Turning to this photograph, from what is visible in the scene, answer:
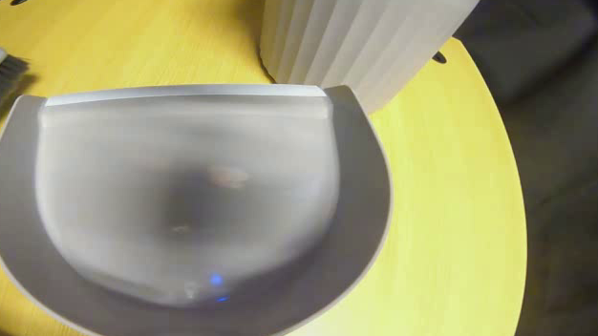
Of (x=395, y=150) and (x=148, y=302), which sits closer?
(x=148, y=302)

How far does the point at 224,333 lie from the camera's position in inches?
4.25

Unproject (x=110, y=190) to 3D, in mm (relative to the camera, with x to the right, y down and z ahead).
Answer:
(-104, 14, 146)

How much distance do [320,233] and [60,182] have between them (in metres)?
0.156

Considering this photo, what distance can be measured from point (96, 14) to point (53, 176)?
366 millimetres

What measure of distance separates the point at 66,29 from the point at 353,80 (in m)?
0.397

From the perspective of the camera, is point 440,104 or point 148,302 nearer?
point 148,302

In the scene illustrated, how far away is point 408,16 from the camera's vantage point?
0.204 m

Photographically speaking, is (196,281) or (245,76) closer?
(196,281)

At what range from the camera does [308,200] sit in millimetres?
178

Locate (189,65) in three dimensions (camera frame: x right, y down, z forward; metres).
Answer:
(-0.118, -0.138, 0.322)

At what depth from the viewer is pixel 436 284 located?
28.1cm

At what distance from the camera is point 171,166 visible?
16.2cm

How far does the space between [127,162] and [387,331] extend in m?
0.274

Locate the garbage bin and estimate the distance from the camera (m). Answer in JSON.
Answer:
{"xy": [352, 9], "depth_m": 0.214}

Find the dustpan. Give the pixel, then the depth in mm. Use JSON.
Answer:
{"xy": [184, 199], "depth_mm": 159}

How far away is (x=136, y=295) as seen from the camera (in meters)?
0.127

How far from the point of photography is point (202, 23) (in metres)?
0.365

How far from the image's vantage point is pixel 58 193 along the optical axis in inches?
5.23
